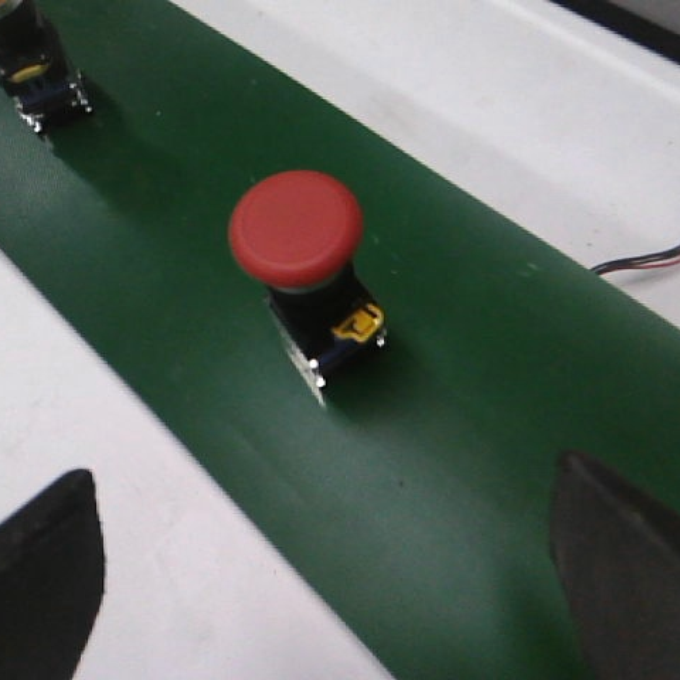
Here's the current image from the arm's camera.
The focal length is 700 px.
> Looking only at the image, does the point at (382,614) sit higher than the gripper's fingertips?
no
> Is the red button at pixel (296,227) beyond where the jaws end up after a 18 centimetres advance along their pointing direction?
no
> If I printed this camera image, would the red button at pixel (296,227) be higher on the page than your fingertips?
yes
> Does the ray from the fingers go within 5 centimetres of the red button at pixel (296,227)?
yes
